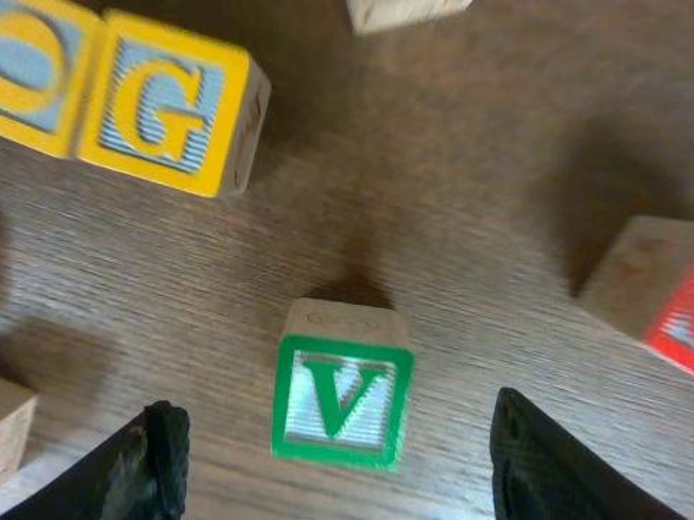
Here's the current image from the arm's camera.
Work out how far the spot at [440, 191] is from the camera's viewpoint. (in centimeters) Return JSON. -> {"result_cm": 13.6}
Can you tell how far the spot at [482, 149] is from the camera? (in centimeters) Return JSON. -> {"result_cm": 13.4}
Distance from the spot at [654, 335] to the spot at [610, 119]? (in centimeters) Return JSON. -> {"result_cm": 6.2}
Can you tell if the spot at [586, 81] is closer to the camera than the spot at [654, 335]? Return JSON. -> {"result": false}
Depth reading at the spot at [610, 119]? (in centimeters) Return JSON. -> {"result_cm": 13.4}
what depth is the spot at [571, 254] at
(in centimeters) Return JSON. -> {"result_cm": 13.8}
